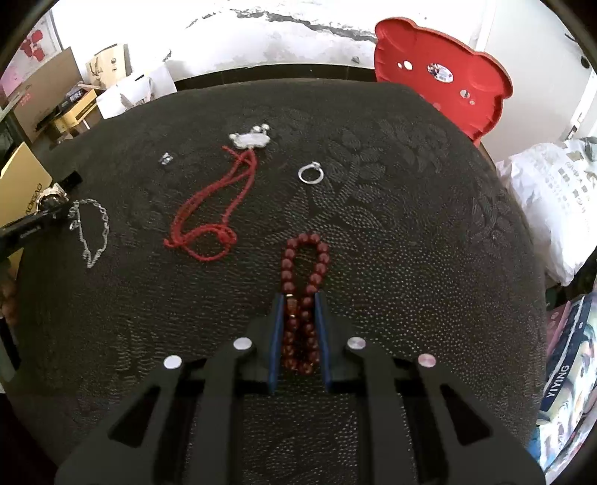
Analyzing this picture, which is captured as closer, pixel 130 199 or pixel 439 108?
pixel 130 199

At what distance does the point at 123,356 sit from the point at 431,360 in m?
0.182

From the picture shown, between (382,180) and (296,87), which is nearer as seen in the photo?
(382,180)

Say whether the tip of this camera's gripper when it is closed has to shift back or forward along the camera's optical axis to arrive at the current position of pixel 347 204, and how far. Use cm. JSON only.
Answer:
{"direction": "forward", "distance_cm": 3.5}

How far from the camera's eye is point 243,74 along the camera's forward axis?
1123 millimetres

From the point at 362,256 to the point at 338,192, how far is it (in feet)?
0.177

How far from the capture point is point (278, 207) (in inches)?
6.44

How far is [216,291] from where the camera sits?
0.136m

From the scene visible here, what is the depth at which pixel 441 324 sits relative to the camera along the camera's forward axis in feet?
0.406

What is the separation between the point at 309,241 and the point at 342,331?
7.1cm

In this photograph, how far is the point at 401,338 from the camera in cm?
12.2

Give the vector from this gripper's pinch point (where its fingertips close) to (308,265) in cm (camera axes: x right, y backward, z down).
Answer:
(0.4, -1.4, -2.3)

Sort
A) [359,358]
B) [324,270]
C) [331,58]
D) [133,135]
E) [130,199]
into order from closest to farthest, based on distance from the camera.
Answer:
[359,358] → [324,270] → [130,199] → [133,135] → [331,58]

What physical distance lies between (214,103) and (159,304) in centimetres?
25.1

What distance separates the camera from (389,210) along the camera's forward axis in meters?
0.163

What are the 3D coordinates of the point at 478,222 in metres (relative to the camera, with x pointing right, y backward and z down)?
(0.161, -0.160, -0.019)

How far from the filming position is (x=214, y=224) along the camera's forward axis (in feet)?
0.490

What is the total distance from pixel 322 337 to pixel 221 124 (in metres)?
0.233

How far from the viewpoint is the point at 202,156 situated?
192 mm

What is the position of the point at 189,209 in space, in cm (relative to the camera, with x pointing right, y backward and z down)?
(-8.5, -16.1, -2.7)

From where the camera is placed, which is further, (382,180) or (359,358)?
(382,180)

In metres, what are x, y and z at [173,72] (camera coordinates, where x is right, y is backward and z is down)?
(-0.836, -1.017, -1.139)

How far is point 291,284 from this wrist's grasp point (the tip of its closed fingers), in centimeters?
1.5

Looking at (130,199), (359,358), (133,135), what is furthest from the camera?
(133,135)

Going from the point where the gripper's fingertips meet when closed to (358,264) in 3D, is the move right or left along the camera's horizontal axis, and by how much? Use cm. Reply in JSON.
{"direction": "right", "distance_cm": 3.6}

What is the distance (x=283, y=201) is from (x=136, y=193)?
0.477 feet

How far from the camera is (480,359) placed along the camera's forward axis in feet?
0.358
